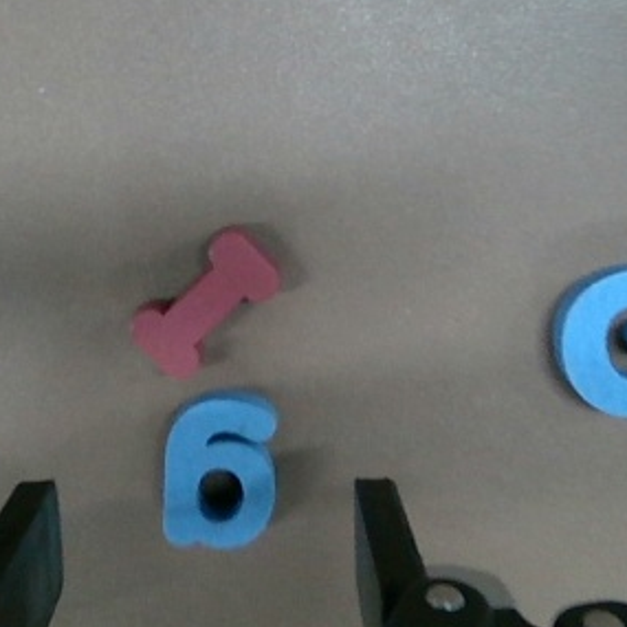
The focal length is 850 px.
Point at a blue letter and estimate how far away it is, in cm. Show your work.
Pixel: (221, 474)
Edge pixels: (220, 392), (220, 548)
Apparent span = 548 − 392 = 156 px
True span ≈ 3.4 cm
Distance from the camera = focal length × true span / apparent span = 850 × 3.4 / 156 = 18.5 cm
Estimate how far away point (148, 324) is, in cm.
17.6
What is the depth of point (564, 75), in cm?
17.4
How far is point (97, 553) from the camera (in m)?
0.188
